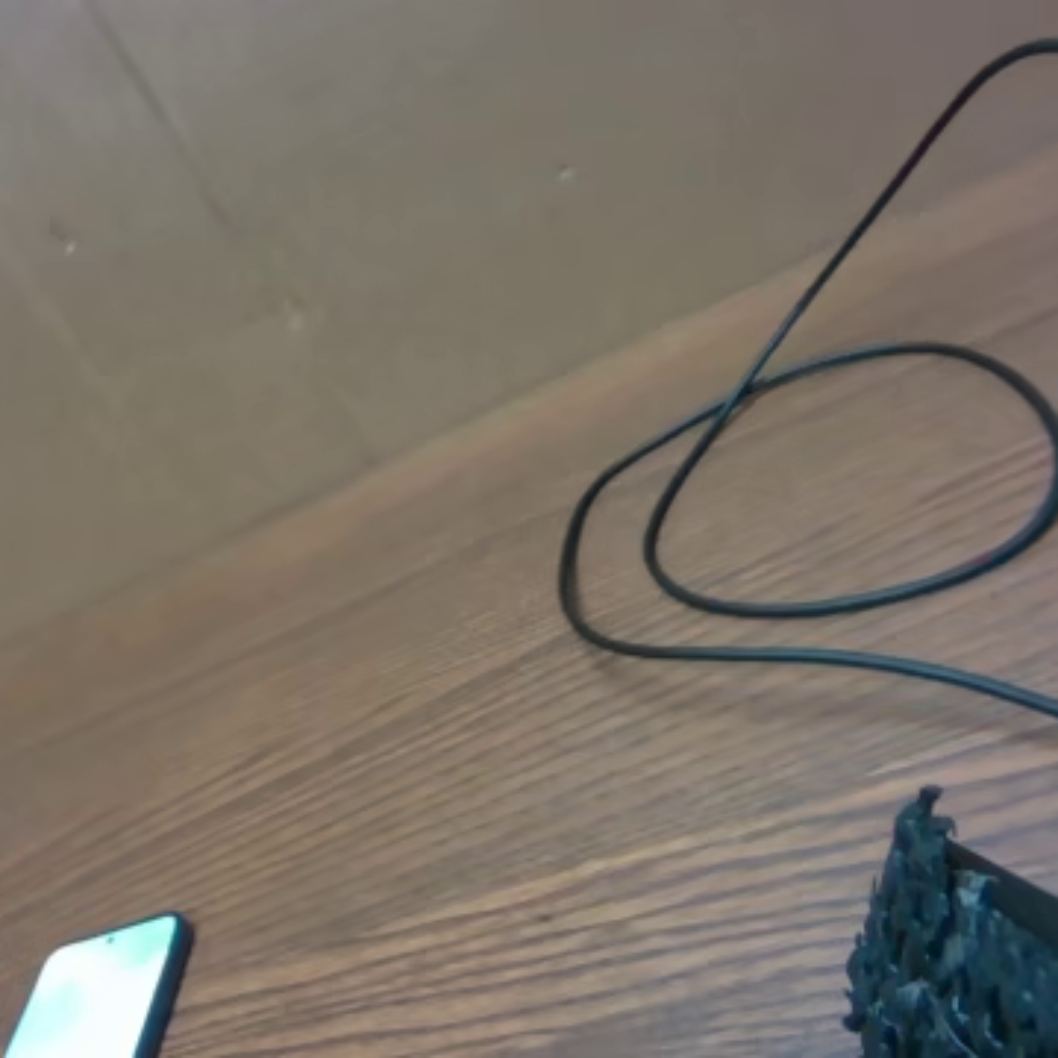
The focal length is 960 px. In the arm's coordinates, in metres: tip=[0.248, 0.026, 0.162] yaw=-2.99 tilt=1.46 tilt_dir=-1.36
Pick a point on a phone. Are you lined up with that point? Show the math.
Phone: at (95, 1015)
Spot straight below the gripper: below the picture
Gap right in the picture ≈ -0.233 m
Gap up in the picture ≈ 0.142 m
Picture right, in the arm's axes = (cos(yaw), sin(yaw)) = (cos(-2.99), sin(-2.99)) = (-0.989, -0.151)
Picture up, in the arm's axes = (-sin(yaw), cos(yaw)) = (0.151, -0.989)
Move = gap right × picture right + gap up × picture up = -0.233 × (-0.989, -0.151) + 0.142 × (0.151, -0.989) = (0.252, -0.105) m
Target = tip + move = (0.248, 0.026) + (0.252, -0.105) = (0.500, -0.079) m
Distance to move = √(0.252² + (-0.105)²) = 0.273 m
Lined up (within 0.02 m)? 0.273 ≥ 0.02, so no
